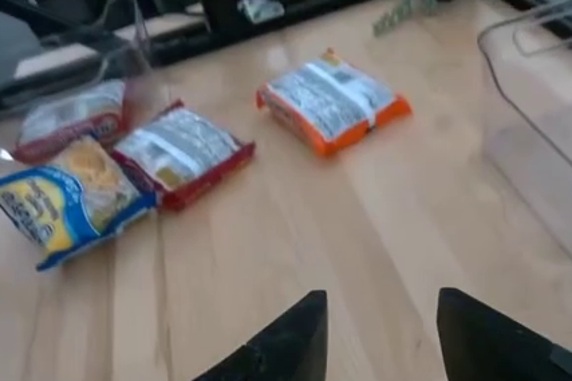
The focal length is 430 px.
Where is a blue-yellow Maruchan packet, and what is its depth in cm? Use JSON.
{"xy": [71, 200], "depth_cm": 40.0}
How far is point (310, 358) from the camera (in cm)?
7.6
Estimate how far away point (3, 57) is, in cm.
62.1
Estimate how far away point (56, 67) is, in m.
0.649
